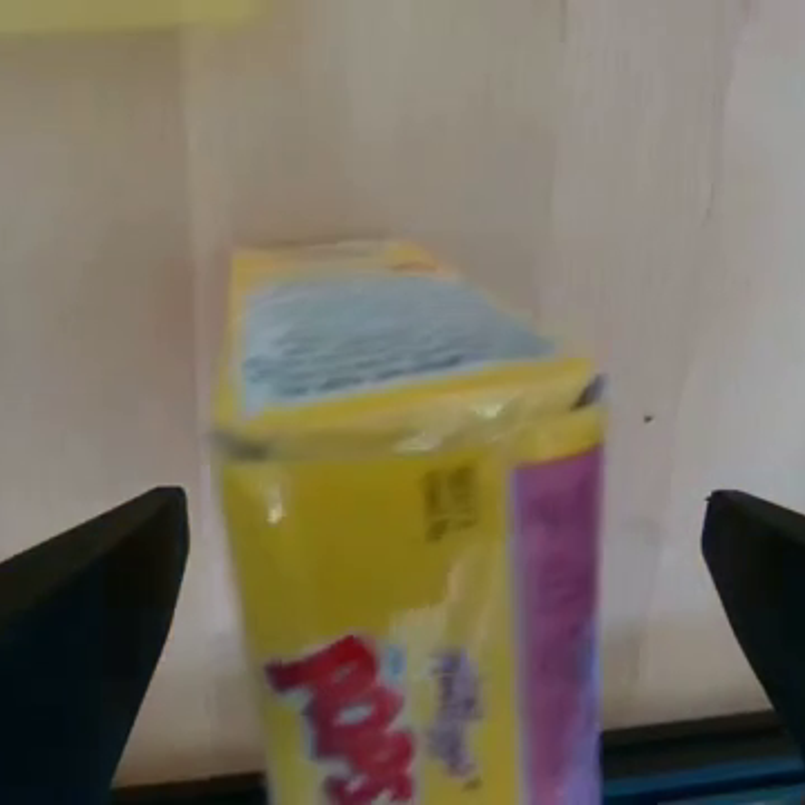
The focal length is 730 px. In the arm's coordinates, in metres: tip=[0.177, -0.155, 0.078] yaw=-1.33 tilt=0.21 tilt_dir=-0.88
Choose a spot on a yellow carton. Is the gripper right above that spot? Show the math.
Yellow carton: pixel (412, 414)
Spot straight below the gripper: (455, 521)
Error right in the picture ≈ -0.013 m
Error up in the picture ≈ 0.025 m
Picture right, in the arm's axes = (cos(yaw), sin(yaw)) = (cos(-1.33), sin(-1.33)) = (0.238, -0.971)
Picture up, in the arm's axes = (-sin(yaw), cos(yaw)) = (0.971, 0.238)
Move = error right × picture right + error up × picture up = -0.013 × (0.238, -0.971) + 0.025 × (0.971, 0.238) = (0.021, 0.019) m
Goal = tip + move = (0.177, -0.155) + (0.021, 0.019) = (0.198, -0.136) m
Length of the move = √(0.021² + 0.019²) = 0.028 m
Lined up (within 0.02 m)? 0.028 ≥ 0.02, so no
